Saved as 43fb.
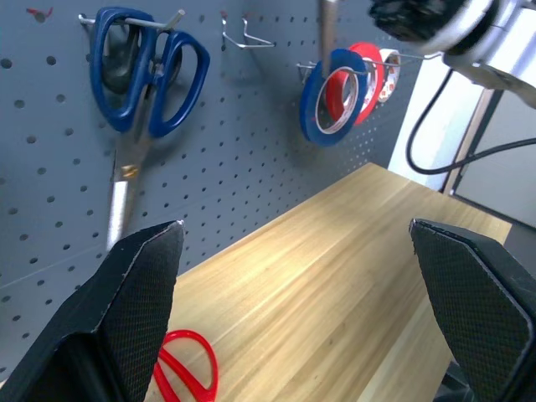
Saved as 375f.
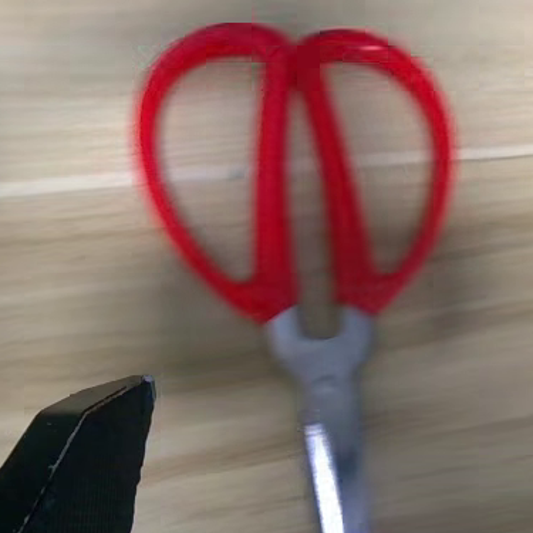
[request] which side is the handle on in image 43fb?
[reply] left
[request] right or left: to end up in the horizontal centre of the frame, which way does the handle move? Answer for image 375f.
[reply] left
